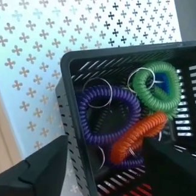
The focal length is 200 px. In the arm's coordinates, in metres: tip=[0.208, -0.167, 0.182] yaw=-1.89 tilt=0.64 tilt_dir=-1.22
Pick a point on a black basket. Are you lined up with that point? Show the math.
Black basket: at (69, 95)
Where the gripper would land if lowered vertically: (28, 124)
Offset right in the image ≈ -0.019 m, after correcting for the viewing angle (in raw pixels, the point is right of the landing spot)
Offset up in the image ≈ 0.028 m
Image right, in the arm's axes = (cos(yaw), sin(yaw)) = (cos(-1.89), sin(-1.89)) = (-0.314, -0.949)
Image up, in the arm's axes = (-sin(yaw), cos(yaw)) = (0.949, -0.314)
Move = offset right × image right + offset up × image up = -0.019 × (-0.314, -0.949) + 0.028 × (0.949, -0.314) = (0.033, 0.009) m
Goal = tip + move = (0.208, -0.167) + (0.033, 0.009) = (0.241, -0.158) m
Length of the move = √(0.033² + 0.009²) = 0.034 m
Lined up (within 0.02 m)? 0.034 ≥ 0.02, so no
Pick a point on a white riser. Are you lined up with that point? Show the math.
White riser: at (79, 29)
Where the gripper would land if lowered vertically: (28, 124)
Offset right in the image ≈ 0.010 m
Offset up in the image ≈ 0.088 m
Image right, in the arm's axes = (cos(yaw), sin(yaw)) = (cos(-1.89), sin(-1.89)) = (-0.314, -0.949)
Image up, in the arm's axes = (-sin(yaw), cos(yaw)) = (0.949, -0.314)
Move = offset right × image right + offset up × image up = 0.010 × (-0.314, -0.949) + 0.088 × (0.949, -0.314) = (0.080, -0.037) m
Goal = tip + move = (0.208, -0.167) + (0.080, -0.037) = (0.288, -0.204) m
Length of the move = √(0.080² + (-0.037)²) = 0.088 m
Lined up (within 0.02 m)? 0.088 ≥ 0.02, so no
